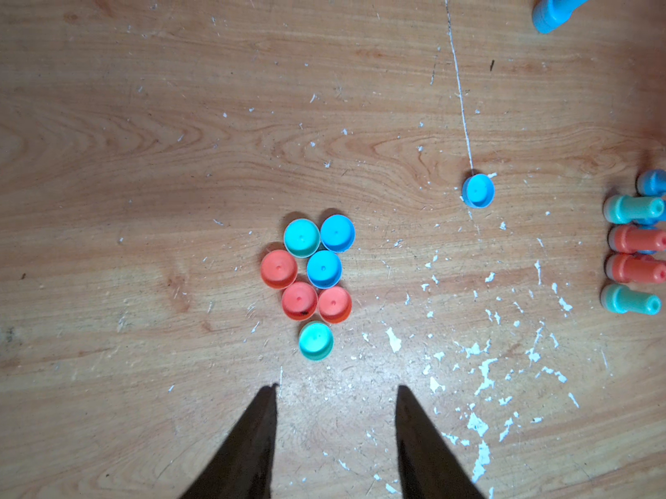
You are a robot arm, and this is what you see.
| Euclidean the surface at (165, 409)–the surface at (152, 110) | 0.190 m. |
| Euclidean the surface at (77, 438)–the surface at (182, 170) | 0.177 m. |
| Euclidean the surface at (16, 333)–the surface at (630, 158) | 0.523 m. |
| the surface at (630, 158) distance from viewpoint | 0.279 m. |
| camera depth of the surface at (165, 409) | 0.194 m. |
